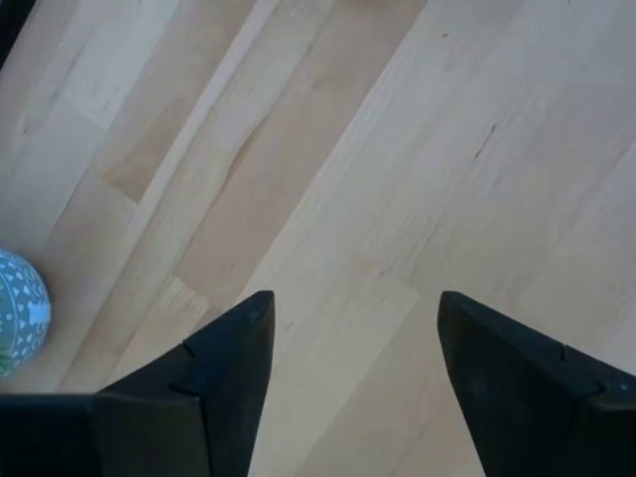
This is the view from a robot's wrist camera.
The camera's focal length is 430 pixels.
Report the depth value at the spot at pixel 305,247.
The camera is 0.270 meters from the spot at pixel 305,247.
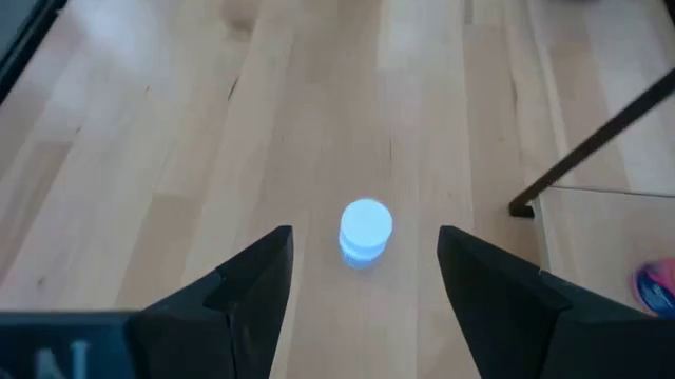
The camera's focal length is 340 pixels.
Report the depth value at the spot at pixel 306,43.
The camera is 0.381 meters from the spot at pixel 306,43.
